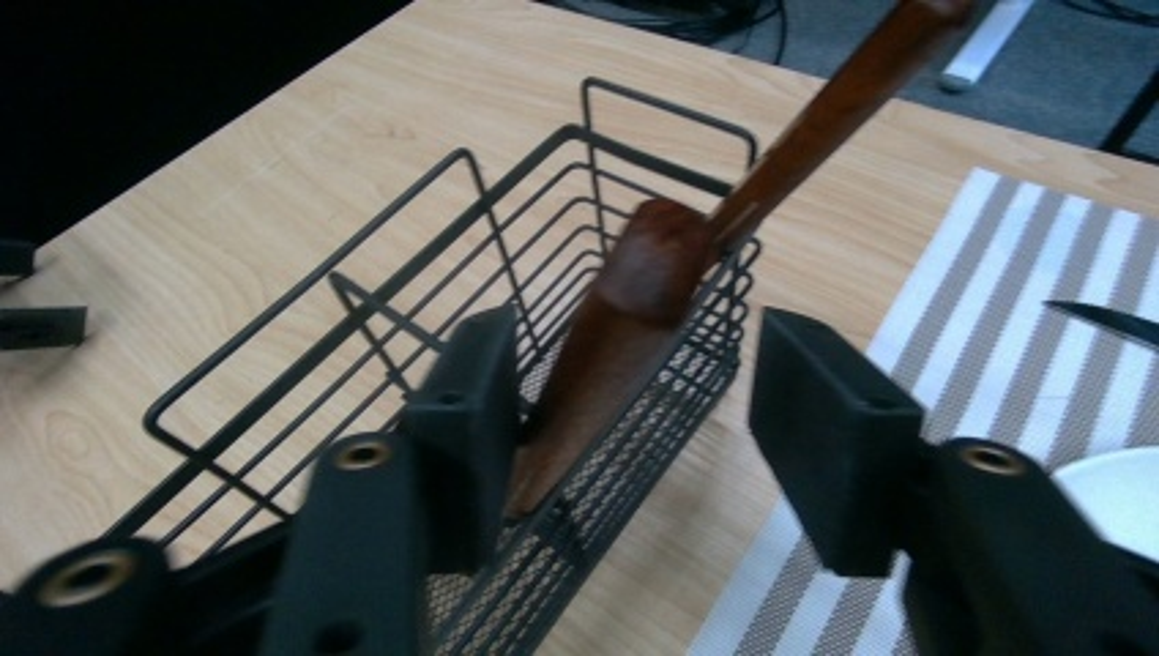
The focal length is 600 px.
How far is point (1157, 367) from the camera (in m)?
0.267
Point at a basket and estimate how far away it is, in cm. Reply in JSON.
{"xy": [266, 403], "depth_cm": 16.3}
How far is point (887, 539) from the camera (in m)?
0.075
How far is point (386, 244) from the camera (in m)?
0.379
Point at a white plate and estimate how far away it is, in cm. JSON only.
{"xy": [1108, 485], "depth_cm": 22.6}
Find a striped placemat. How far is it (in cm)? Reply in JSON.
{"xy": [1023, 378], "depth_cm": 27.2}
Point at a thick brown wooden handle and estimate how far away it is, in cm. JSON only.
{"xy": [859, 91], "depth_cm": 11.2}
